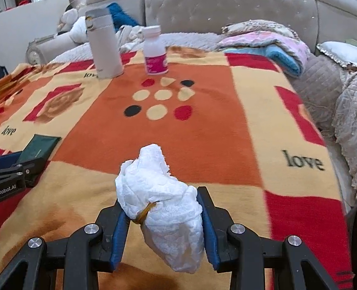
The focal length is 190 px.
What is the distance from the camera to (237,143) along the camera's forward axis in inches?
8.41

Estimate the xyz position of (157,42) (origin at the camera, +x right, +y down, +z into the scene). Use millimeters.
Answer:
(-40, -215, 364)

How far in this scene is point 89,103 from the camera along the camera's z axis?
32.8 centimetres

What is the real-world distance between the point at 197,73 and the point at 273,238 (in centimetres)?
33.9

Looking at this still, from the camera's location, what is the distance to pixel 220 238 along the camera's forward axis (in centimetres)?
7.2

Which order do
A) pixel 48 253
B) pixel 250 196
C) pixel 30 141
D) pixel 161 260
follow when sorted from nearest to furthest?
pixel 48 253, pixel 161 260, pixel 250 196, pixel 30 141

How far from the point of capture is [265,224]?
13.6 cm

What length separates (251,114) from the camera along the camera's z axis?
0.832 feet

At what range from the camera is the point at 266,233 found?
130 millimetres

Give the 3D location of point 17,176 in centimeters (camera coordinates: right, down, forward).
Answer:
(-15.1, 3.1, 13.6)

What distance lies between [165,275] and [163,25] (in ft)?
5.61

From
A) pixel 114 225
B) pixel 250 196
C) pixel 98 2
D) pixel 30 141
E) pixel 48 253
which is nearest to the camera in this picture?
pixel 48 253

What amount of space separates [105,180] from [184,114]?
0.463 feet

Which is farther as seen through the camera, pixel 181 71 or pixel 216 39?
pixel 216 39

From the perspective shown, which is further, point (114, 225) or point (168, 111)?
point (168, 111)

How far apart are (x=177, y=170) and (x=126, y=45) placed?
1278mm

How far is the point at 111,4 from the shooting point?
142.9cm

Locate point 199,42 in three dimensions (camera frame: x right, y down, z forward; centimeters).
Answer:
(13.7, -60.6, 104.3)

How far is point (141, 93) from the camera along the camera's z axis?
0.33 m

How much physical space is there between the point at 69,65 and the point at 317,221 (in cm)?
76.2

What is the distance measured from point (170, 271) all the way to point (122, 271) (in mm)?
37

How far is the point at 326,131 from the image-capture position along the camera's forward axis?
932 millimetres

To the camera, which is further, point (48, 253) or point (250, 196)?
point (250, 196)
